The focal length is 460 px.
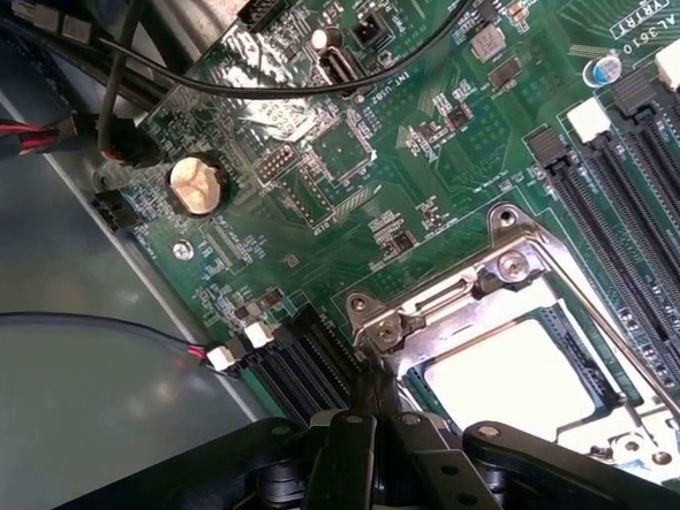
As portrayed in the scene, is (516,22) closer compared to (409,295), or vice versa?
(516,22)

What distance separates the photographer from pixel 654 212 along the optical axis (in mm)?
122

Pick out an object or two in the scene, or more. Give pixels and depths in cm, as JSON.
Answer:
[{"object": "cpu", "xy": [510, 378], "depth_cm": 14.4}, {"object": "motherboard socket", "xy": [493, 287], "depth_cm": 14.0}, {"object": "coin battery", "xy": [194, 184], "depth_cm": 15.8}]

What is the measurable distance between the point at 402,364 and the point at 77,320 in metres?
0.107

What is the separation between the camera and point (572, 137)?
0.377ft

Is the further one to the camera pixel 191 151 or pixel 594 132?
pixel 191 151

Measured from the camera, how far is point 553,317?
0.446 ft

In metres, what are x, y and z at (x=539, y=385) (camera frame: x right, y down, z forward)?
(0.063, 0.041, 0.142)

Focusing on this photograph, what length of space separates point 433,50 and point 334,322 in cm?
9.5

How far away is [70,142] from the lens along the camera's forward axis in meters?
0.137

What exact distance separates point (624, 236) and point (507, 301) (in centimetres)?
3.6

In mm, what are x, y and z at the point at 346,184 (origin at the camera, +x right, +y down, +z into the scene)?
(2, -23, 148)

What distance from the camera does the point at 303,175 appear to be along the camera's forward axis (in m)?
0.151

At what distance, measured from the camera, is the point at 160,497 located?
0.259 feet

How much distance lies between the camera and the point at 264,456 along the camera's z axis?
3.78 inches

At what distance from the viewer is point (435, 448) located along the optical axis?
9.6cm

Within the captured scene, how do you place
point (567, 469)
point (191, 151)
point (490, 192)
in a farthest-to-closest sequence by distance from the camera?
point (191, 151), point (490, 192), point (567, 469)

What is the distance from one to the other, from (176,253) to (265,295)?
3.8 cm
